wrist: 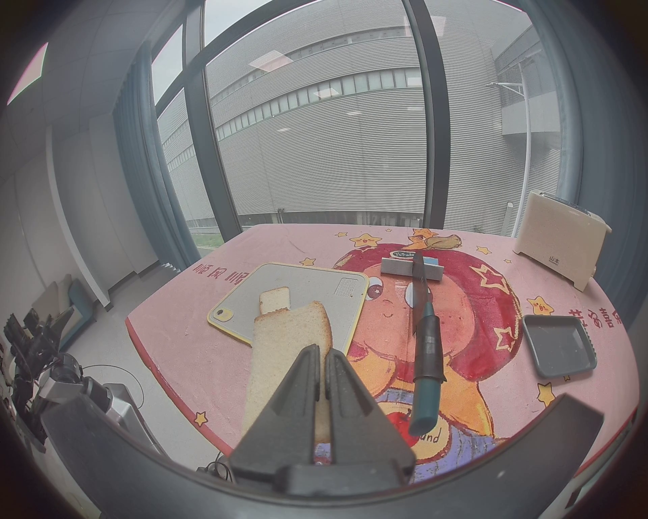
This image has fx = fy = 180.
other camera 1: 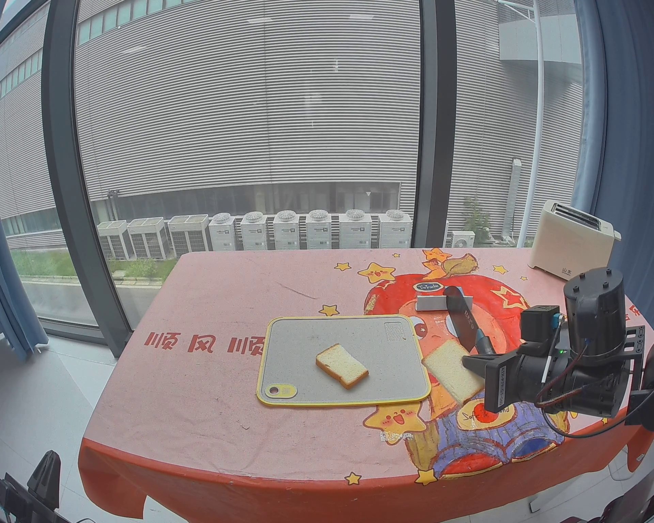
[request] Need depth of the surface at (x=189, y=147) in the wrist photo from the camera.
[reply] 115.8 centimeters
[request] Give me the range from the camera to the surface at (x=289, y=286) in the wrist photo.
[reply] 32.7 centimeters
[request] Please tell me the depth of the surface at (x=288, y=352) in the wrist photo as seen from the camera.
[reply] 9.0 centimeters
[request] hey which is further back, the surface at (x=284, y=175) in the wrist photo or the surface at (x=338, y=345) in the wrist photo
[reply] The surface at (x=284, y=175) in the wrist photo
